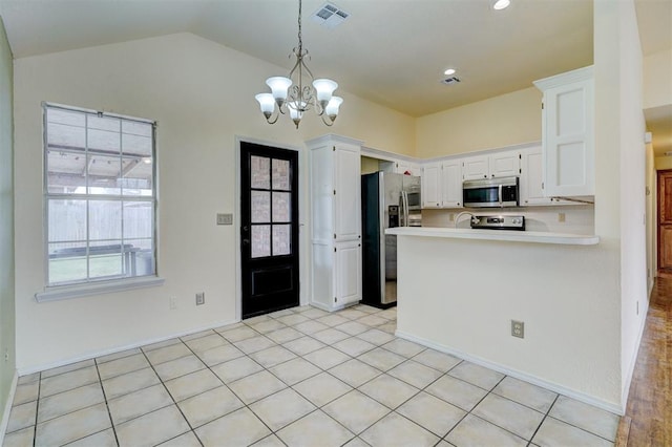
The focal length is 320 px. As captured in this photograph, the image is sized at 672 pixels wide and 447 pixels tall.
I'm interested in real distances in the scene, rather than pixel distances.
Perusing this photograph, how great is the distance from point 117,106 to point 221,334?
243cm

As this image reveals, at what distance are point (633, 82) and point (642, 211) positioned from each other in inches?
54.3

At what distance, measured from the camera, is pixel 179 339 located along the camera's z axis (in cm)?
323

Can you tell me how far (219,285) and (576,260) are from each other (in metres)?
3.31

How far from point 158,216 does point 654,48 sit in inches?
224

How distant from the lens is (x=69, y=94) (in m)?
2.71

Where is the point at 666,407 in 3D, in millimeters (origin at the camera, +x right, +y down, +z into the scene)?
(2071, 1156, 1993)

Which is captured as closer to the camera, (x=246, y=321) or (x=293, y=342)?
(x=293, y=342)

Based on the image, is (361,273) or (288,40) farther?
(361,273)

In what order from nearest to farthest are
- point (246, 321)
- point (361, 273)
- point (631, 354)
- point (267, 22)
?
point (631, 354) → point (267, 22) → point (246, 321) → point (361, 273)

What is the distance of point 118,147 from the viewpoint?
3.04m

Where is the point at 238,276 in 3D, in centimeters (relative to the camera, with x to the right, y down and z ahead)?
(-114, 62, 374)

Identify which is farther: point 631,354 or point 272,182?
point 272,182

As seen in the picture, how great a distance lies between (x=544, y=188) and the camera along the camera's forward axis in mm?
2354

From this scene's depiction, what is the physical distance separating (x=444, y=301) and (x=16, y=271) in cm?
350

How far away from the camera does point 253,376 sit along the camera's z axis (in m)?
2.46

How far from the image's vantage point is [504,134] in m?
5.10

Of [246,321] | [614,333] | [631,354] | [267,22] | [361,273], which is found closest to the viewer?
[614,333]

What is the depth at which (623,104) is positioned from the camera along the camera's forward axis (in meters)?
2.12

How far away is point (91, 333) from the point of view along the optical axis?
282 cm

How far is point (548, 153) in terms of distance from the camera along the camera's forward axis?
230cm

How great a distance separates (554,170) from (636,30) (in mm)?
2017

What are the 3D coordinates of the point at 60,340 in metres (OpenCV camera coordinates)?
(-2.32, 0.99, 2.68)
